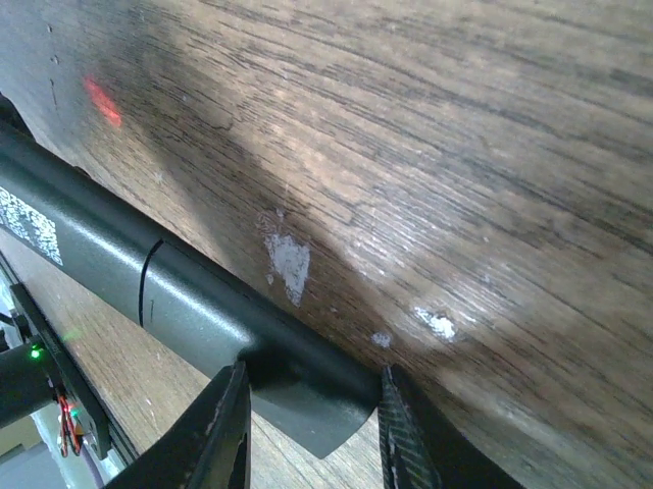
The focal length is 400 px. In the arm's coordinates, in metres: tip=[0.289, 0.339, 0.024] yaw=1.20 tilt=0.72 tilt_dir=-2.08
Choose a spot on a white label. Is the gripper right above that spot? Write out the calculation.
White label: at (18, 216)
Where the gripper would land: (331, 387)
Error right in the image ≈ -0.078 m
Error up in the image ≈ 0.036 m
Image right, in the arm's axes = (cos(yaw), sin(yaw)) = (cos(1.20), sin(1.20)) = (0.362, 0.932)
Image up, in the arm's axes = (-sin(yaw), cos(yaw)) = (-0.932, 0.362)
Move = error right × image right + error up × image up = -0.078 × (0.362, 0.932) + 0.036 × (-0.932, 0.362) = (-0.062, -0.060) m
New position = tip + move = (0.289, 0.339) + (-0.062, -0.060) = (0.227, 0.279) m
Length of the move = √((-0.062)² + (-0.060)²) = 0.086 m
Lined up (within 0.02 m)? 0.086 ≥ 0.02, so no
